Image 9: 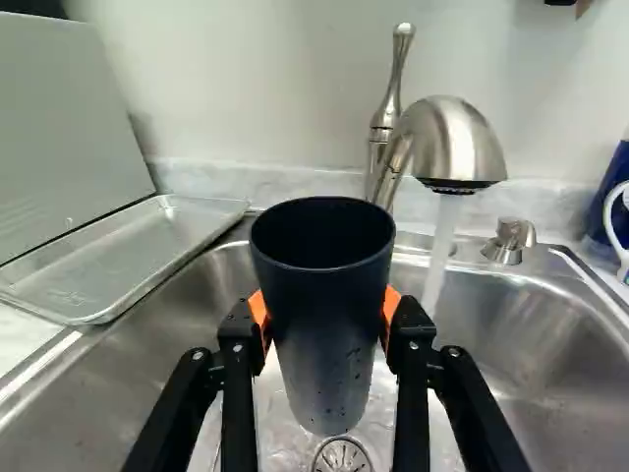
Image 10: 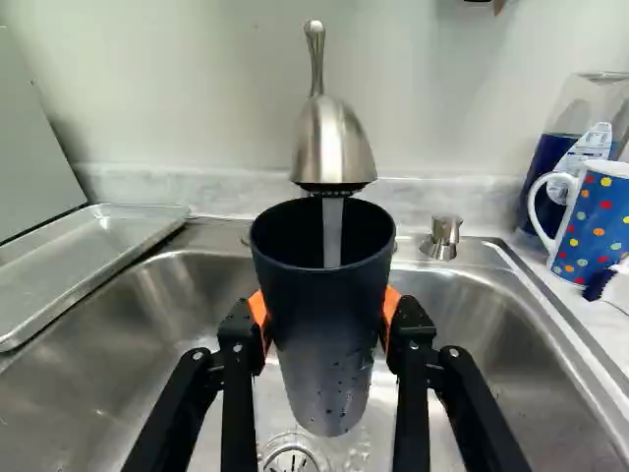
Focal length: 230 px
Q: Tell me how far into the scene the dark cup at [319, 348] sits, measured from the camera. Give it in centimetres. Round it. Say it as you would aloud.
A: Twelve centimetres
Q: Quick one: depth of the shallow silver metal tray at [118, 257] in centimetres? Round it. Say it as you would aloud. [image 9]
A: Thirty-six centimetres
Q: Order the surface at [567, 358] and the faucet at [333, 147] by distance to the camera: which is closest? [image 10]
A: The faucet at [333, 147]
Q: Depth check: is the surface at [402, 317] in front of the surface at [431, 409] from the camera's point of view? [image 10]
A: Yes
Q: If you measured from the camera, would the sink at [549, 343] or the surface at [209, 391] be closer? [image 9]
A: The surface at [209, 391]
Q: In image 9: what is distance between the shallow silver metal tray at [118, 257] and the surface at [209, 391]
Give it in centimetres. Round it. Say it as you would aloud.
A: Thirty-seven centimetres
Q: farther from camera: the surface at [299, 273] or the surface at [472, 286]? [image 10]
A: The surface at [472, 286]
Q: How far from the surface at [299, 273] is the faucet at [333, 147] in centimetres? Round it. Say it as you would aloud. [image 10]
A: Seven centimetres
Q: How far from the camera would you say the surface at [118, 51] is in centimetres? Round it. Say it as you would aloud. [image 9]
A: Forty-four centimetres
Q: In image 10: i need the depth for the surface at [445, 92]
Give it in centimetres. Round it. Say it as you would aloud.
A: Thirty-five centimetres
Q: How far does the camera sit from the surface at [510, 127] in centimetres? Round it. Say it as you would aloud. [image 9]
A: Thirty-six centimetres
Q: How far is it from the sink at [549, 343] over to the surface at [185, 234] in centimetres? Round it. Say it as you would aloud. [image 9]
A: Fifty-seven centimetres
